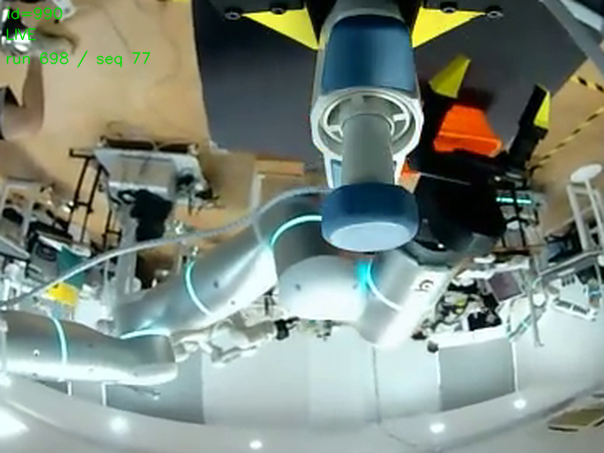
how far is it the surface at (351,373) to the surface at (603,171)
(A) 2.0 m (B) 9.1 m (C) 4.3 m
C

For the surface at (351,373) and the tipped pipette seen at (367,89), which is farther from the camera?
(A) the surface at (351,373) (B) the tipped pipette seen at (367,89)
A

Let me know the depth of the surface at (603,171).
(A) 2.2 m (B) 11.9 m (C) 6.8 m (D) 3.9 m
A

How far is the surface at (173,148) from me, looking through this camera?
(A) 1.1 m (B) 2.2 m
B

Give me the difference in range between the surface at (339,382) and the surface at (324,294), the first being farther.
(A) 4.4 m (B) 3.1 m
A

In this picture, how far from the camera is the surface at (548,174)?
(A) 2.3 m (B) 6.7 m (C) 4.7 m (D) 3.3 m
A

